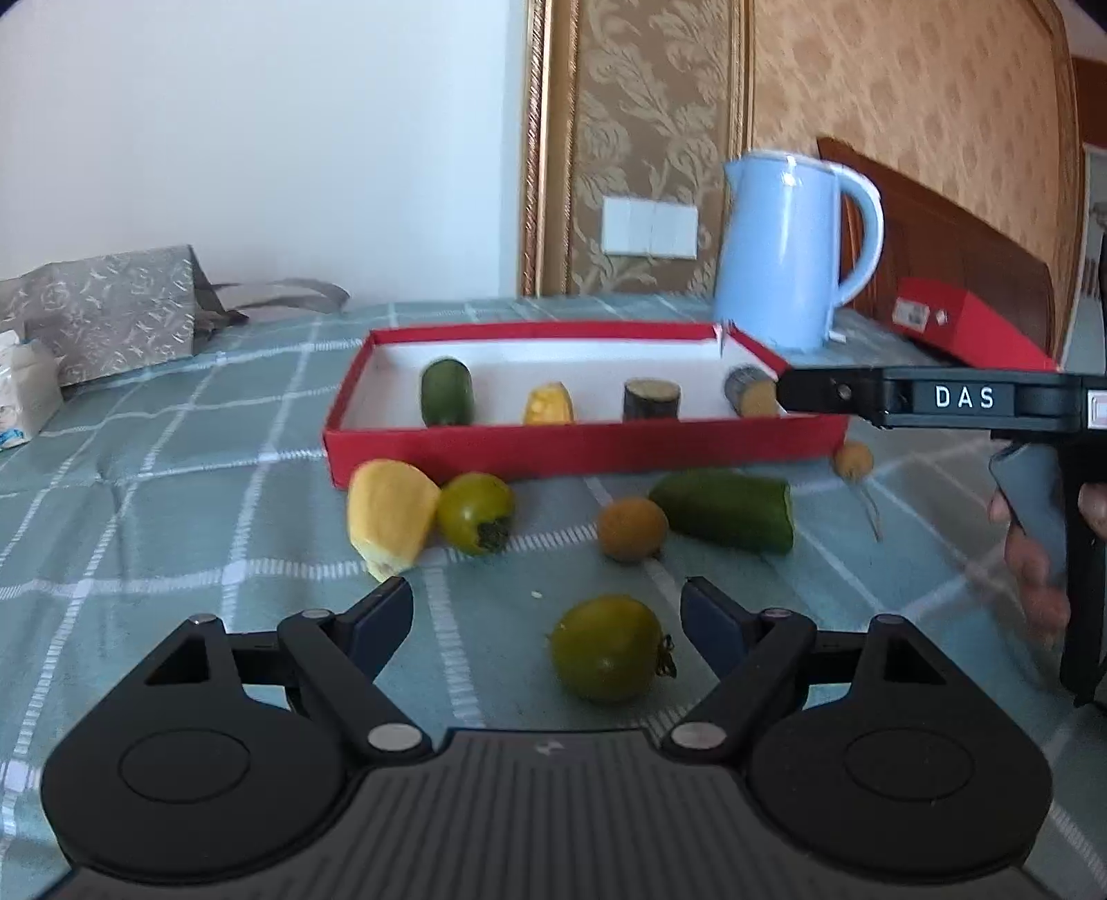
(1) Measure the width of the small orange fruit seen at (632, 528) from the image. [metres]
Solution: 0.032 meters
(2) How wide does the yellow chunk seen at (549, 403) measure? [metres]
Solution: 0.024 meters
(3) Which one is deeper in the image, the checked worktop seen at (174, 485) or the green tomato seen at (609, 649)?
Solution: The checked worktop
